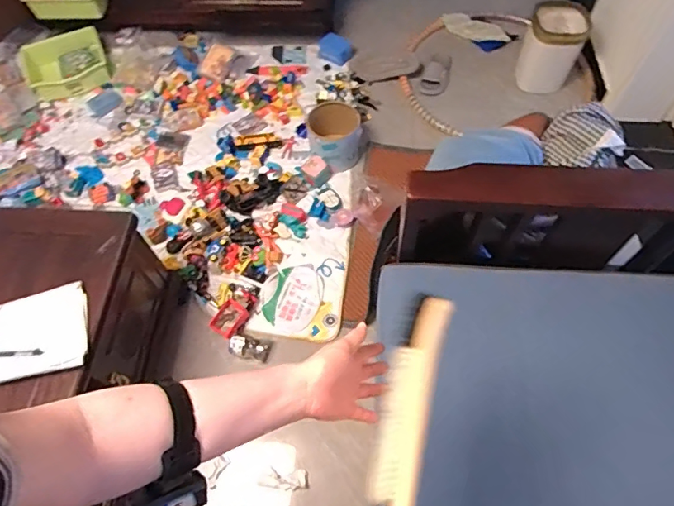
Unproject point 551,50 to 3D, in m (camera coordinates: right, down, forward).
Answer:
(0.915, -0.868, 2.014)

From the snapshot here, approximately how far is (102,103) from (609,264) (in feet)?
6.806

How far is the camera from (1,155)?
193.7 centimetres

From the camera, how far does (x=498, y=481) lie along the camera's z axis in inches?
49.61

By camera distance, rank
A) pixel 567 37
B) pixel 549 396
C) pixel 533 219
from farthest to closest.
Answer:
pixel 567 37, pixel 549 396, pixel 533 219

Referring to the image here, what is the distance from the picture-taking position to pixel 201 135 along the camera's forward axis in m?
2.053

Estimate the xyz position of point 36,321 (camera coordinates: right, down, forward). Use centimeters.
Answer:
(-65.9, 14.8, 107.0)

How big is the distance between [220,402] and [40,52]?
2.381 metres

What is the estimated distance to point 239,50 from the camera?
7.399 feet

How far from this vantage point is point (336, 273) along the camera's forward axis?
170.7 cm

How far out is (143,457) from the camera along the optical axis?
42.0cm

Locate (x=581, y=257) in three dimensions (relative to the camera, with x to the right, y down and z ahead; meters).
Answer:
(0.622, 0.010, 1.221)

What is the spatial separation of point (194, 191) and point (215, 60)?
0.682 metres

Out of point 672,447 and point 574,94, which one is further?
point 574,94

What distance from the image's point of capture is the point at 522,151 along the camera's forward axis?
136.3 cm

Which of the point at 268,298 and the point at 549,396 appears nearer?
the point at 549,396

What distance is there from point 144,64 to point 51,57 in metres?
0.473

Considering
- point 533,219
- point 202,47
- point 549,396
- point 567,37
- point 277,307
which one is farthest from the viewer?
point 202,47

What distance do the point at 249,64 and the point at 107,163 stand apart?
807 mm

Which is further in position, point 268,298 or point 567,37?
point 567,37

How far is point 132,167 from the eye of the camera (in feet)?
6.425

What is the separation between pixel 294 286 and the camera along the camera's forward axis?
5.517ft

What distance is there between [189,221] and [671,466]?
156.7 centimetres
